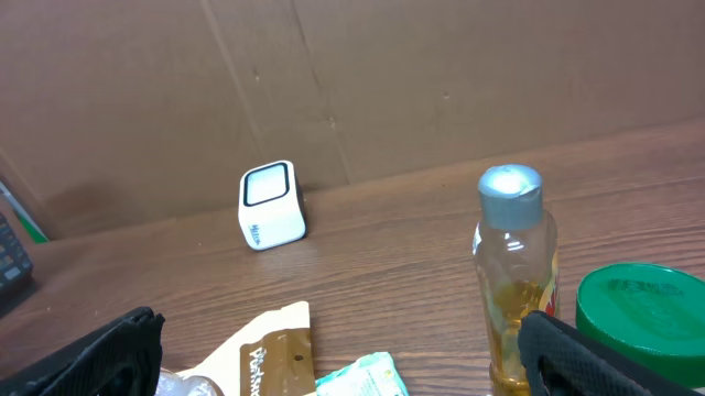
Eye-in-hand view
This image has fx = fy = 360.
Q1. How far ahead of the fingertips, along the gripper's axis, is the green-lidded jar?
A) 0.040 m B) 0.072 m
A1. B

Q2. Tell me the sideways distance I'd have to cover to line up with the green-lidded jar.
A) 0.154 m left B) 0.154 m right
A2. B

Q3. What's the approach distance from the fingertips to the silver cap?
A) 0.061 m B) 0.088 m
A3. B

